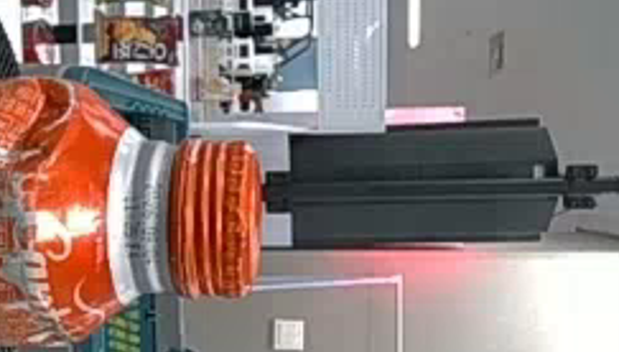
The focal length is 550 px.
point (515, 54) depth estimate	3.928 metres
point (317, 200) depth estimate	1.499 metres
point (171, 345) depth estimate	0.558 metres
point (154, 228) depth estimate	0.138 metres
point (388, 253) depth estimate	2.281 metres
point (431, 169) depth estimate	1.540 metres
